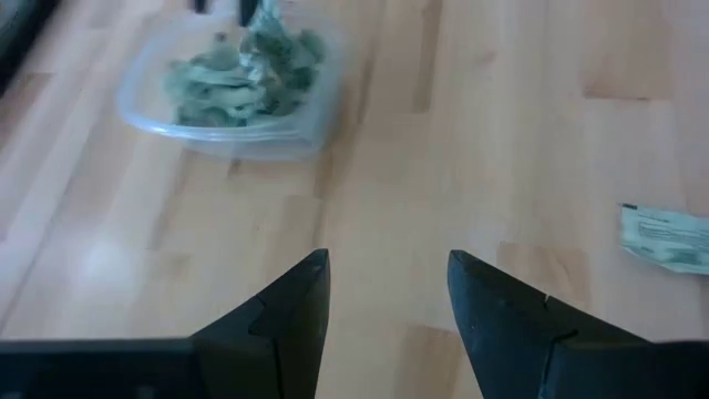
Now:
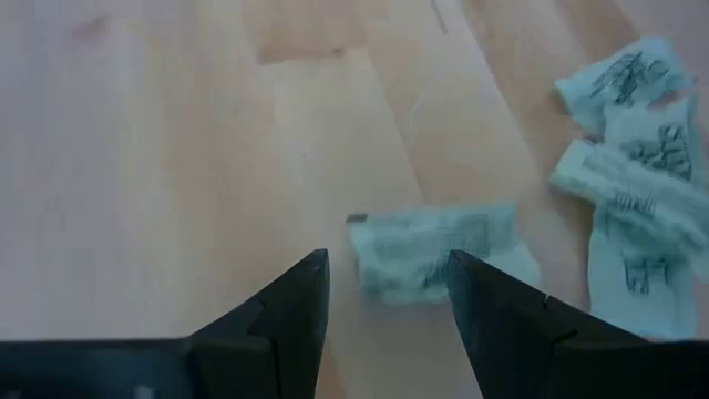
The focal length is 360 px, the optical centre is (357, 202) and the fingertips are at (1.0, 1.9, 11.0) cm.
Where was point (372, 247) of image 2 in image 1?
[637, 227]
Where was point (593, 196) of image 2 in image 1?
out of view
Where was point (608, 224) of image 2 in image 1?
out of view
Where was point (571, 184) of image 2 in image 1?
out of view
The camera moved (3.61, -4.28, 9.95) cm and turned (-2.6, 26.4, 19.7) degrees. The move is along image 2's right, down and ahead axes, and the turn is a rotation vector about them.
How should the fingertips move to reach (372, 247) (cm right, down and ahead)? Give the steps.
Same point in image 1: (637, 227)
Lens distortion: small
Without the rotation = (637, 227) rotated by (2.6, -26.4, -19.7) degrees = (424, 155)
Parallax in y = 155 - 247 = -92 px
Pixels from centre = 155 - 202 = -47 px
Depth = (focal length × move down - pixels from centre × move ahead) / parallax = (360 × (-4.28) - (-47) × 9.95) / (-92) = (-1540.8 - (-467.65)) / (-92) = -1073.15 / (-92) = 11.7 cm
Right of the camera = (x - centre x) × depth / focal length = (372 - 357) × 11.7 / 360 = 0.5 cm
Down from the camera = (y - centre y) × depth / focal length = (247 - 202) × 11.7 / 360 = 1.5 cm
From the fingertips = (right, down, depth) - fingertips = (0.5, 1.5, 11.7) - (1.0, 1.9, 11.0) = (-0.5, -0.4, 0.7) cm
Would the fingertips close on that exact spot? maybe
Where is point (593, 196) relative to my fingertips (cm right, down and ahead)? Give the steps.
Same point in image 1: out of view, so can't triangulate
Depth by eye ≈ 12.0 cm
Right of the camera = (x - centre x) × depth / focal length = (593 - 357) × 12.0 / 360 = 7.9 cm
Down from the camera = (y - centre y) × depth / focal length = (196 - 202) × 12.0 / 360 = -0.2 cm
From the fingertips = (right, down, depth) - fingertips = (7.9, -0.2, 12.0) - (1.0, 1.9, 11.0) = (6.9, -2.1, 1.0) cm
Would the fingertips close on that exact spot? no
